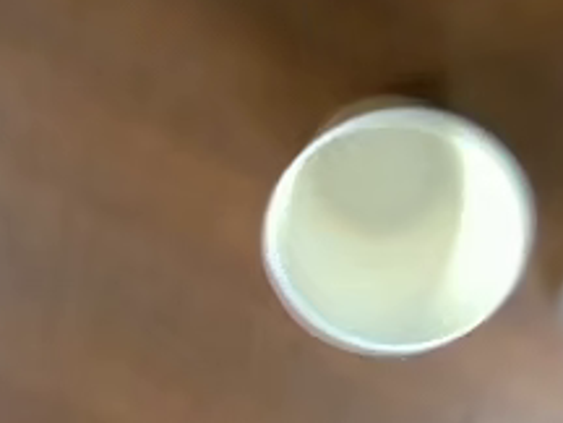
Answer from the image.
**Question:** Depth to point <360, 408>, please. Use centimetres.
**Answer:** 36.3

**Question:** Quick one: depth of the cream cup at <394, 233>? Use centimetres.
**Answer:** 33.0

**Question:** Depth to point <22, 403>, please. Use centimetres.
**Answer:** 37.3

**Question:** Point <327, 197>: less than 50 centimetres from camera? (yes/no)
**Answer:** Yes

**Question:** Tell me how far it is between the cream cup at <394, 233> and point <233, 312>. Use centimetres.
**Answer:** 7.6

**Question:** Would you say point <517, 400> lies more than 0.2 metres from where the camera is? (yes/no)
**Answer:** Yes

